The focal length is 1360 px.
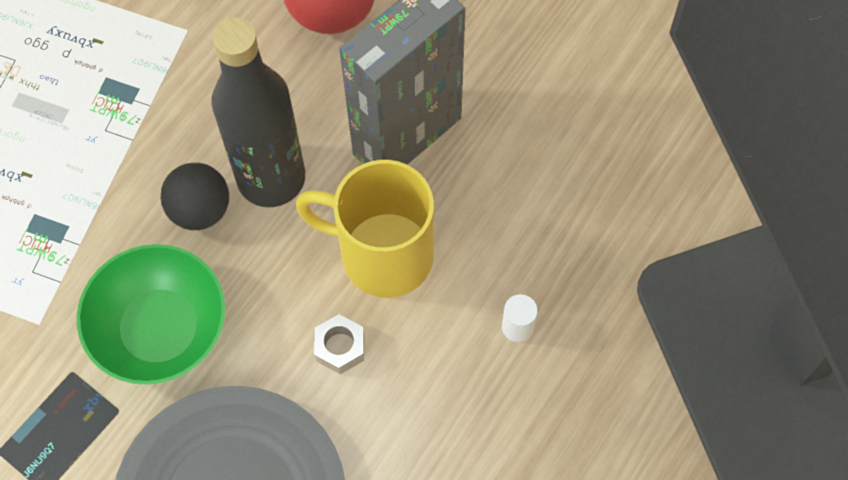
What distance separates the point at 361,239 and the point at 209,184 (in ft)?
0.44

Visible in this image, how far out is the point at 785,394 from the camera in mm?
1082

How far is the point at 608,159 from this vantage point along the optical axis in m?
1.17

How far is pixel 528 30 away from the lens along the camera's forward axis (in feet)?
4.01

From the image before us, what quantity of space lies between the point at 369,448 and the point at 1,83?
466 millimetres

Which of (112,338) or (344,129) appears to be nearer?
(112,338)

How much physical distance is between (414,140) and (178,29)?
252 mm

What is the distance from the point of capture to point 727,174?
116.7 cm

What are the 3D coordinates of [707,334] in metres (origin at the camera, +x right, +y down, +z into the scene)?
(0.229, 0.076, 1.102)

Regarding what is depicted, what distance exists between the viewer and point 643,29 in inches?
48.11

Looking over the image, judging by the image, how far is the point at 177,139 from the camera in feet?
3.88

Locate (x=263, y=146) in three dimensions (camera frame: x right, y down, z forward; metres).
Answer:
(-0.124, -0.072, 1.053)

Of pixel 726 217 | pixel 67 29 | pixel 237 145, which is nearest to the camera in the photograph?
pixel 237 145

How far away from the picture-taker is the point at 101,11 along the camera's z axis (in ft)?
4.05

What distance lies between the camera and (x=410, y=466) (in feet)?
3.52

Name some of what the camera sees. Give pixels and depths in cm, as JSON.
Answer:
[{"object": "cylinder", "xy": [519, 318], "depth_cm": 107.5}, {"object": "nut", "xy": [334, 329], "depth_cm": 110.2}]

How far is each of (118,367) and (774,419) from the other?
0.52 metres

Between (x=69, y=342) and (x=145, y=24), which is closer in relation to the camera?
(x=69, y=342)
